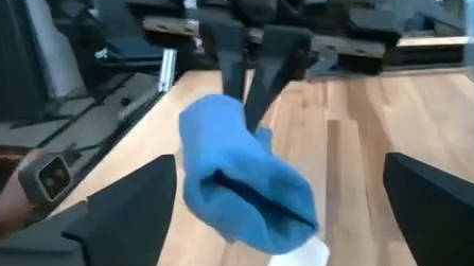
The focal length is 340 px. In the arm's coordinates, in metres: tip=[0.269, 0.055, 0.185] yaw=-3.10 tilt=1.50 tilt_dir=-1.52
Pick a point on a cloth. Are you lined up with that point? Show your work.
Cloth: pixel (248, 195)
Where the gripper would land, going straight down: below the picture
Error right in the picture ≈ -0.017 m
Error up in the picture ≈ 0.032 m
Picture right, in the arm's axes = (cos(yaw), sin(yaw)) = (cos(-3.10), sin(-3.10)) = (-0.999, -0.042)
Picture up, in the arm's axes = (-sin(yaw), cos(yaw)) = (0.042, -0.999)
Move = error right * picture right + error up * picture up = -0.017 * (-0.999, -0.042) + 0.032 * (0.042, -0.999) = (0.018, -0.031) m
New position = tip + move = (0.269, 0.055) + (0.018, -0.031) = (0.287, 0.024) m
Distance to move = sqrt(0.018^2 + (-0.031)^2) = 0.036 m
Lined up (within 0.02 m)? 0.036 >= 0.02, so no
